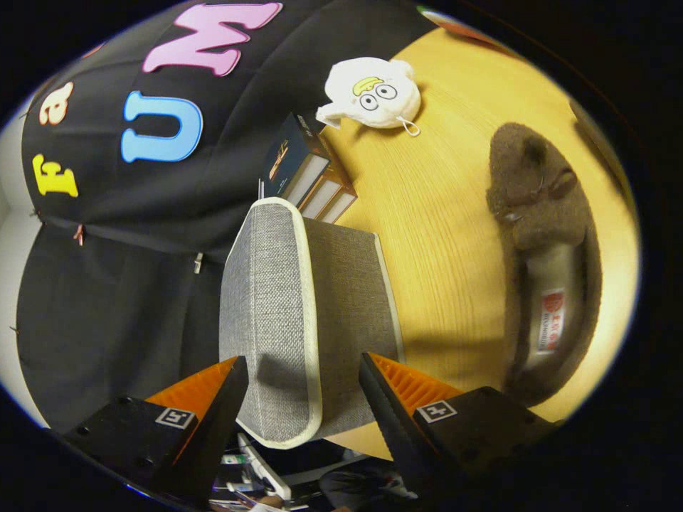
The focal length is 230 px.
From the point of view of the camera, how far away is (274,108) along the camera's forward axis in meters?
0.551

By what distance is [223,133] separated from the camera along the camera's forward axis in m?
0.584

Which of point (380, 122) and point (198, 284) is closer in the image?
point (380, 122)

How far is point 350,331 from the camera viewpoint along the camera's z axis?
8.80 inches

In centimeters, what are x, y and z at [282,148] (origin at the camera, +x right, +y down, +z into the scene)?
(-11.5, -25.9, 43.0)

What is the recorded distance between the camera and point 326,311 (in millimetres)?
213

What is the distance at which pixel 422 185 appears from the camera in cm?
29.4

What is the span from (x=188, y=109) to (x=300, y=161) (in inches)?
21.24

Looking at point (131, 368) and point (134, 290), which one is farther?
point (134, 290)

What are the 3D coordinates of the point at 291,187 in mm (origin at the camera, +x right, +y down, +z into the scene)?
(-77, -127, 352)

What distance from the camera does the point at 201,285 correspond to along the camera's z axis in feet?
3.173

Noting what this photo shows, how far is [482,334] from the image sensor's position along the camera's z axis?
0.196 meters

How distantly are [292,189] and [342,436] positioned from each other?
0.532m

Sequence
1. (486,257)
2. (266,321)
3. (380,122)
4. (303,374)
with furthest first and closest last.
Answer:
(380,122) > (486,257) > (266,321) > (303,374)

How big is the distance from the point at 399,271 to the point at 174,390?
291mm

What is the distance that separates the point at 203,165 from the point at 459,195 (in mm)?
811

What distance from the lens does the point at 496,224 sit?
20.3 centimetres

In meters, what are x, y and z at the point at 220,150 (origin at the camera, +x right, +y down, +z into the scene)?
(-0.393, -0.423, 0.640)

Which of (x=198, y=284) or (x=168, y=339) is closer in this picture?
(x=168, y=339)

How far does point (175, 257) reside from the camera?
0.948 metres

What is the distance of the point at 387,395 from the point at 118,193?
1.124m

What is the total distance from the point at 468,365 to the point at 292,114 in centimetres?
62.6

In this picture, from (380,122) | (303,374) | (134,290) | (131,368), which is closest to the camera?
(303,374)
